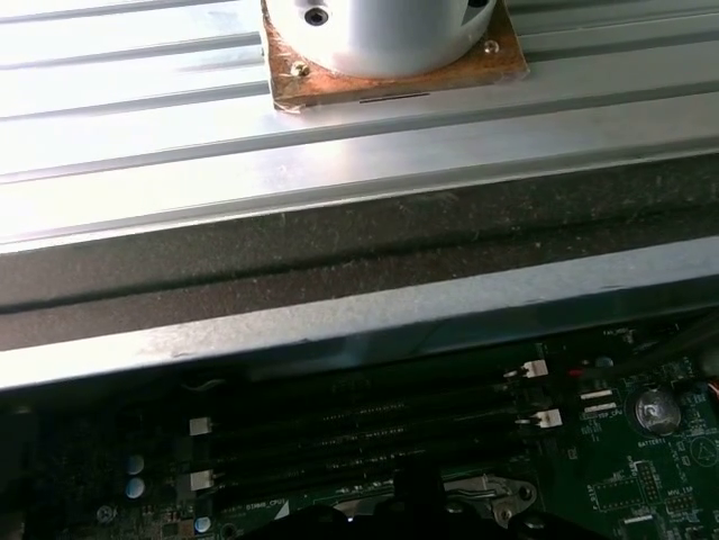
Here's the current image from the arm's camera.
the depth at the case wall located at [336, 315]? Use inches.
2.4 inches
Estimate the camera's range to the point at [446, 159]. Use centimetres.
26.5 centimetres
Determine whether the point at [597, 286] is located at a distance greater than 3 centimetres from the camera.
yes
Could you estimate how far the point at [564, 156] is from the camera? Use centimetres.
26.7 centimetres
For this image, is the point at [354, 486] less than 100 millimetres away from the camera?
no
